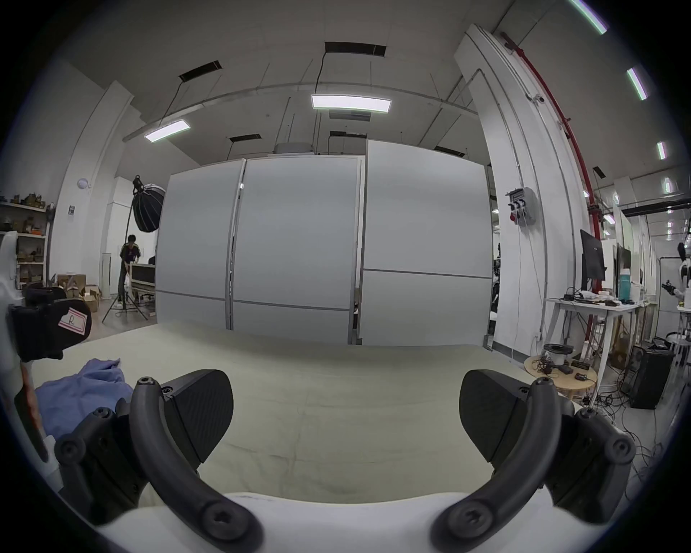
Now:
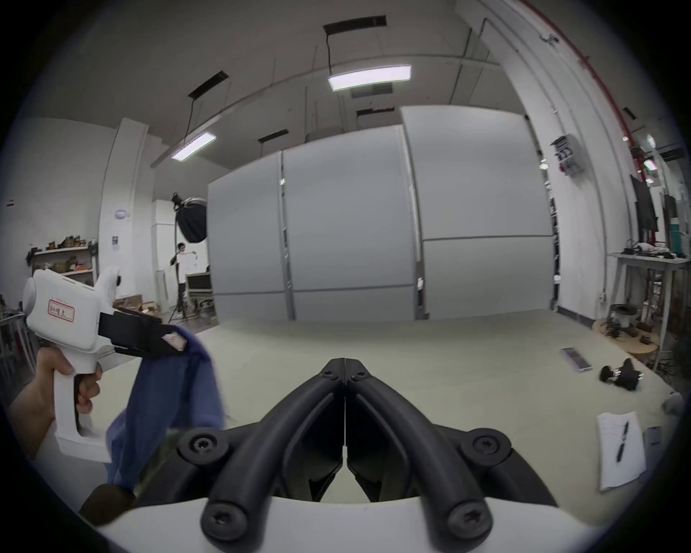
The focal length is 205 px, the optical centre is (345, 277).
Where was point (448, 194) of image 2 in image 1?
[394, 229]
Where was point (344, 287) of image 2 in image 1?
[282, 304]
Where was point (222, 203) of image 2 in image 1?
[179, 197]
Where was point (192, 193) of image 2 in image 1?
[154, 179]
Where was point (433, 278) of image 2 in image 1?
[369, 306]
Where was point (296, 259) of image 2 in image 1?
[240, 269]
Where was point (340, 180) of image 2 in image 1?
[295, 199]
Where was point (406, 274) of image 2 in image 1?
[344, 299]
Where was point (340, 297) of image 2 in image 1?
[277, 313]
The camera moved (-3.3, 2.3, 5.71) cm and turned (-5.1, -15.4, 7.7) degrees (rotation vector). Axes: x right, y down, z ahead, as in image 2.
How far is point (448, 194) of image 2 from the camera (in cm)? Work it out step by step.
In image 1: (394, 229)
Lens distortion: too large to triangulate
Depth ≈ 125.5 cm
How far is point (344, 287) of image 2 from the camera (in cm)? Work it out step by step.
In image 1: (282, 304)
Lens distortion: small
Without the rotation = (282, 304) rotated by (5.1, 15.4, -7.7) degrees = (342, 289)
Shift in x = 342 - 344 = -2 px, too small to triangulate
Depth ≈ 152.2 cm
